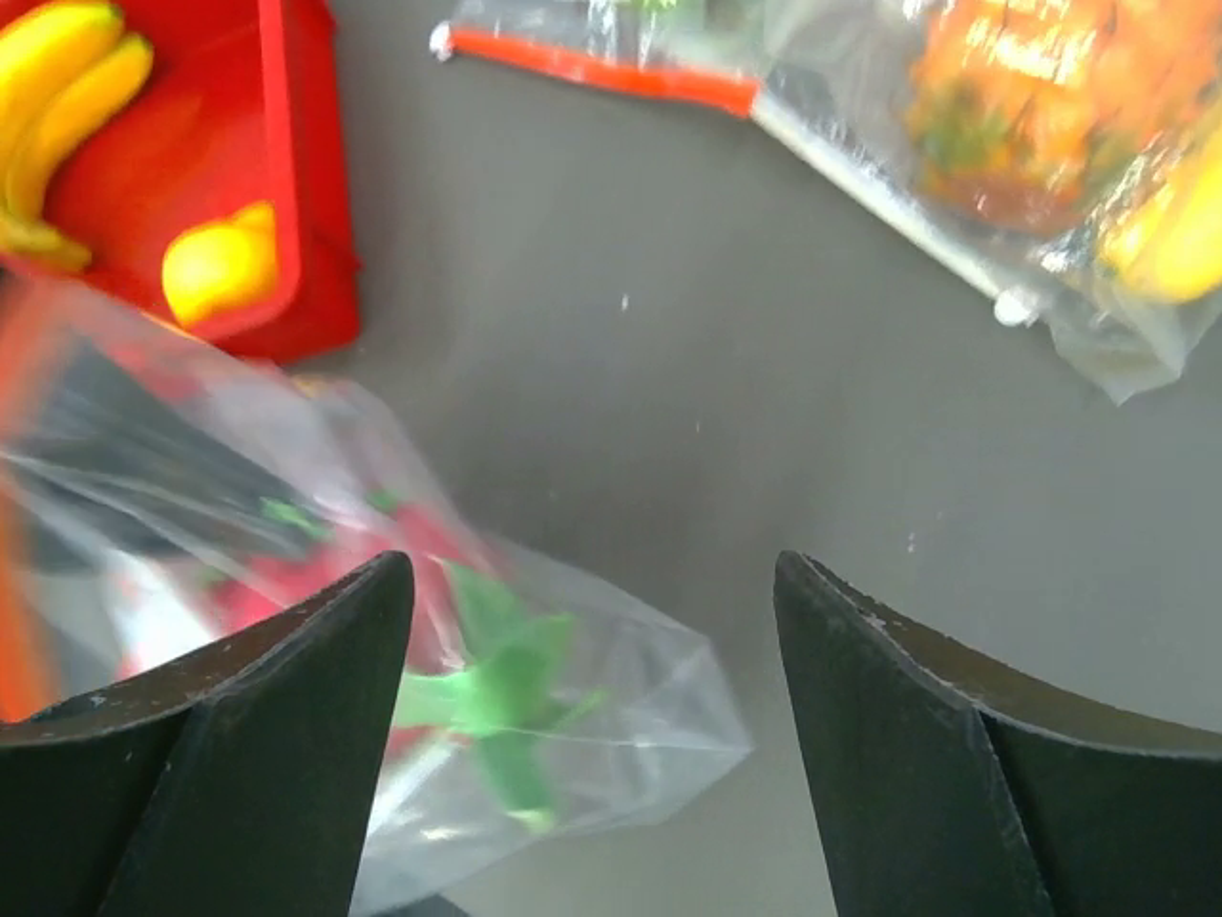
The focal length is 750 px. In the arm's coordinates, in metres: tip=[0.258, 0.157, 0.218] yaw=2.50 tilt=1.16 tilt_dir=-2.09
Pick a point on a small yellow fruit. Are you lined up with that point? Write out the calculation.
Small yellow fruit: pixel (218, 270)
Spot straight below the gripper: (719, 625)
Gap right in the picture ~ -0.239 m
Gap up in the picture ~ 0.176 m
Picture right, in the arm's axes = (cos(yaw), sin(yaw)) = (cos(2.50), sin(2.50)) = (-0.801, 0.598)
Picture up, in the arm's axes = (-sin(yaw), cos(yaw)) = (-0.598, -0.801)
Move = gap right * picture right + gap up * picture up = -0.239 * (-0.801, 0.598) + 0.176 * (-0.598, -0.801) = (0.086, -0.284) m
New position = tip + move = (0.258, 0.157) + (0.086, -0.284) = (0.344, -0.127) m
Length of the move = sqrt(0.086**2 + (-0.284)**2) = 0.297 m
Lined up (within 0.02 m)? 0.297 >= 0.02, so no
